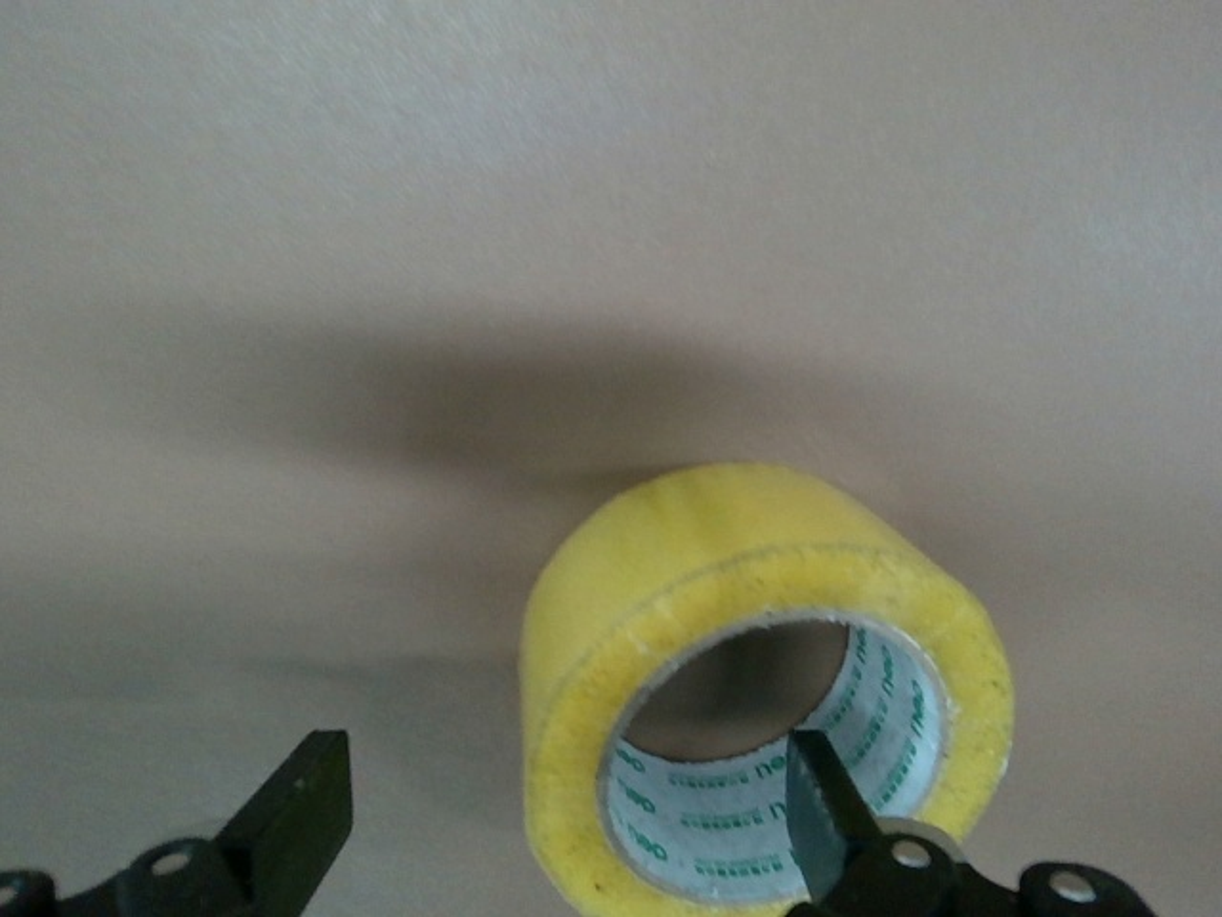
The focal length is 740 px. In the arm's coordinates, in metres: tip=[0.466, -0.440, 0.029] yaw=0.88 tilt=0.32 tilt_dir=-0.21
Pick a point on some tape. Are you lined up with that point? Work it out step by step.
Tape: pixel (711, 553)
Spot straight below the gripper: (570, 746)
Offset right in the picture ≈ 0.030 m
Offset up in the picture ≈ 0.048 m
Picture right, in the arm's axes = (cos(yaw), sin(yaw)) = (cos(0.88), sin(0.88)) = (0.637, 0.771)
Picture up, in the arm's axes = (-sin(yaw), cos(yaw)) = (-0.771, 0.637)
Move = offset right × picture right + offset up × picture up = 0.030 × (0.637, 0.771) + 0.048 × (-0.771, 0.637) = (-0.018, 0.054) m
New position = tip + move = (0.466, -0.440) + (-0.018, 0.054) = (0.448, -0.386) m
Distance to move = √((-0.018)² + 0.054²) = 0.057 m
Lined up (within 0.02 m)? 0.057 ≥ 0.02, so no
